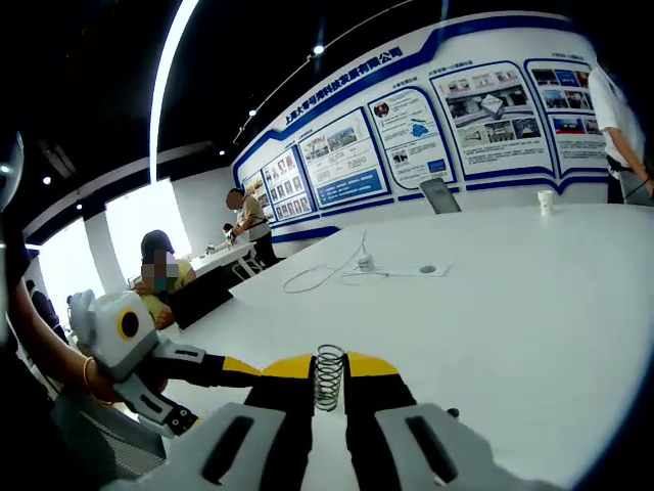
Input: Work out how far the surface at <460, 355> is from the camera's viewpoint.
Output: 0.21 m
Input: The surface at <340, 203> and the surface at <440, 140>: which one is nearer to the camera?
Output: The surface at <440, 140>
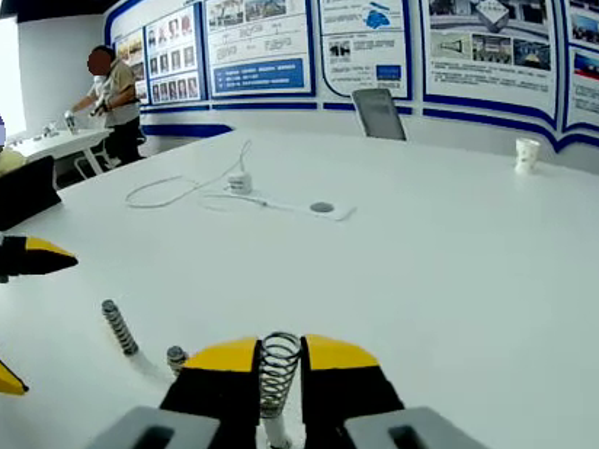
Input: Work out how far the surface at <76, 240> is from the camera's viewpoint.
Output: 0.42 m
Input: The surface at <41, 106> and the surface at <252, 316>: which one is nearer to the camera?
Output: The surface at <252, 316>
